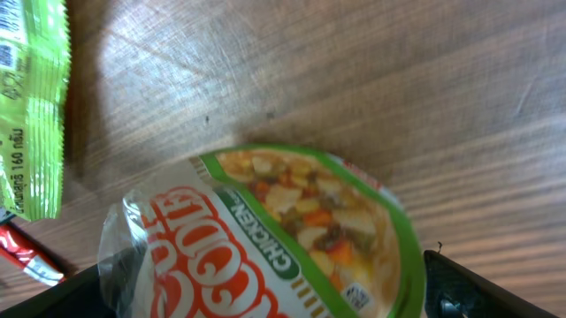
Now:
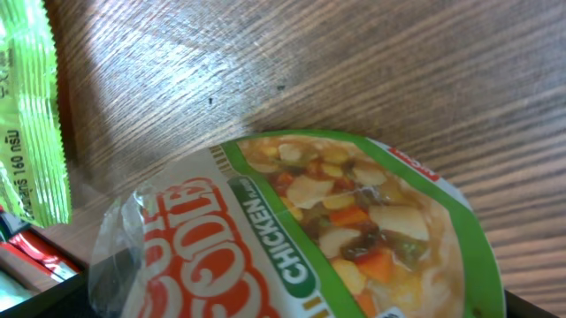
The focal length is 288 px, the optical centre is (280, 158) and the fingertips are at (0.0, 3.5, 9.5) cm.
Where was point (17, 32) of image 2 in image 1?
[36, 43]
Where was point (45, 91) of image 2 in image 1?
[55, 96]
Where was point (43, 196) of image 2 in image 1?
[36, 191]
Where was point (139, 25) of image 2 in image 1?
[151, 49]
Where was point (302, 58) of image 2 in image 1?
[290, 94]
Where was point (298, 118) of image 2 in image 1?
[282, 139]
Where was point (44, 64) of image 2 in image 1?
[58, 73]
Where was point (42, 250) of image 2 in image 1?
[17, 243]
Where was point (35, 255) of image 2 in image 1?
[10, 248]
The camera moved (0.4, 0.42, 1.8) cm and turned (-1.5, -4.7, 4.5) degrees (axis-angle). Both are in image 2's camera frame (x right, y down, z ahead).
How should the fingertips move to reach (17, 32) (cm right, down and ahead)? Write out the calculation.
Match in image 1: (36, 43)
Lens distortion: small
With the camera's turn undone = (36, 43) rotated by (1.5, 4.7, -4.5) degrees = (64, 59)
Parallax in x = 64 - 17 = 47 px
Pixels from centre = 64 - 280 = -216 px
Depth = (focal length · move right - pixels from centre · move ahead) / parallax = (288 · 0.4 - (-216) · 1.8) / 47 = (115.2 - (-388.8)) / 47 = 504 / 47 = 10.7 cm
Right of the camera = (x - centre x) · depth / focal length = (17 - 280) · 10.7 / 288 = -9.8 cm
Down from the camera = (y - centre y) · depth / focal length = (32 - 158) · 10.7 / 288 = -4.7 cm
From the fingertips = (right, down, depth) - fingertips = (-9.8, -4.7, 10.7) - (0.0, 3.5, 9.5) = (-9.8, -8.2, 1.2) cm
Between the fingers? no
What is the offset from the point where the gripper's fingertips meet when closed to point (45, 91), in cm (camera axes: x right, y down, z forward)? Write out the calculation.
Match in image 1: (55, 96)
Lens distortion: small
With the camera's turn undone = (55, 96) rotated by (1.5, 4.7, -4.5) degrees = (86, 108)
Parallax in x = 86 - 45 = 41 px
Pixels from centre = 86 - 280 = -194 px
Depth = (focal length · move right - pixels from centre · move ahead) / parallax = (288 · 0.4 - (-194) · 1.8) / 41 = (115.2 - (-349.2)) / 41 = 464.4 / 41 = 11.3 cm
Right of the camera = (x - centre x) · depth / focal length = (45 - 280) · 11.3 / 288 = -9.2 cm
Down from the camera = (y - centre y) · depth / focal length = (91 - 158) · 11.3 / 288 = -2.6 cm
From the fingertips = (right, down, depth) - fingertips = (-9.2, -2.6, 11.3) - (0.0, 3.5, 9.5) = (-9.2, -6.1, 1.8) cm
Between the fingers? no
